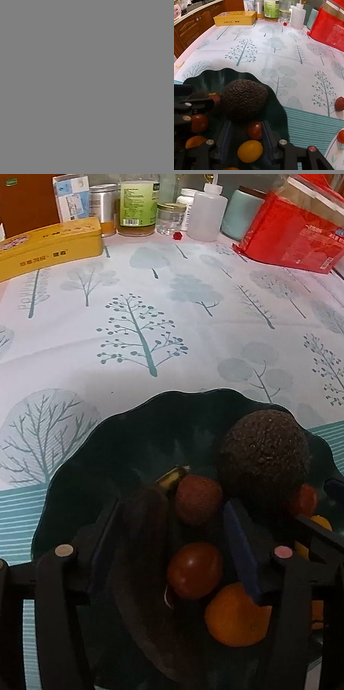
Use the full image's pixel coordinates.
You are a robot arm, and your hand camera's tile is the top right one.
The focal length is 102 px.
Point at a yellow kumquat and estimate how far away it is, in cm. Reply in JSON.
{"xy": [250, 151], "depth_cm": 11.7}
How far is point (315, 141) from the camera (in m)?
0.14
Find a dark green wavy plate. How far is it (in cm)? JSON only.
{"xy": [215, 76], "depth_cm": 19.5}
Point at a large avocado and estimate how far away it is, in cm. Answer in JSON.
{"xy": [243, 100], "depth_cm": 12.9}
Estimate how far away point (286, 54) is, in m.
0.25
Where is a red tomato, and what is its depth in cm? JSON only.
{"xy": [254, 130], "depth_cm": 13.6}
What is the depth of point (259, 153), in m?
0.12
